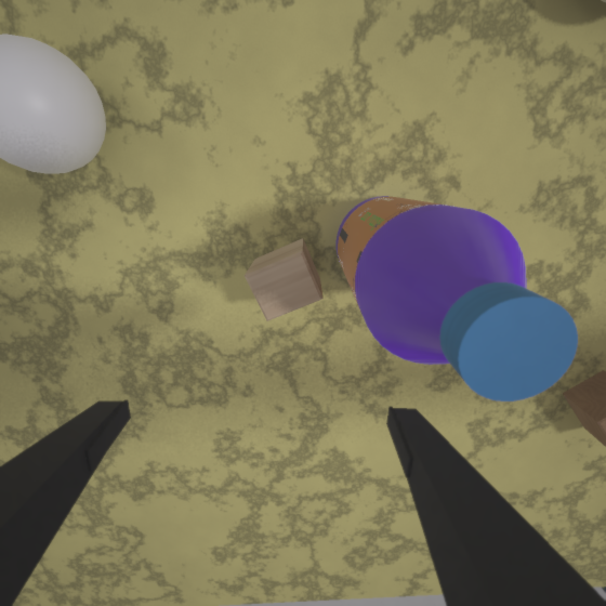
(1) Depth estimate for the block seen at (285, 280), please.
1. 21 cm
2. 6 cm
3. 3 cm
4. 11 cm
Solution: 1.
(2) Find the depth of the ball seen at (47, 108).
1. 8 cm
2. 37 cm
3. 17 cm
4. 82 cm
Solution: 3.
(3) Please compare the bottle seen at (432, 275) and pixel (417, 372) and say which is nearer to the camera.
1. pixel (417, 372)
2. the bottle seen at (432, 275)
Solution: 2.
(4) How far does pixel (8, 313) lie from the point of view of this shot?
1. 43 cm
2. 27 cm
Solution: 2.
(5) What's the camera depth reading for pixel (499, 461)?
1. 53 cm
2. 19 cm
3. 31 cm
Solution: 3.
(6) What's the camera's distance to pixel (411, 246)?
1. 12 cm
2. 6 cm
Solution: 1.
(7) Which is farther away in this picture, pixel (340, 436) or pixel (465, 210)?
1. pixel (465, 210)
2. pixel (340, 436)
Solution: 2.
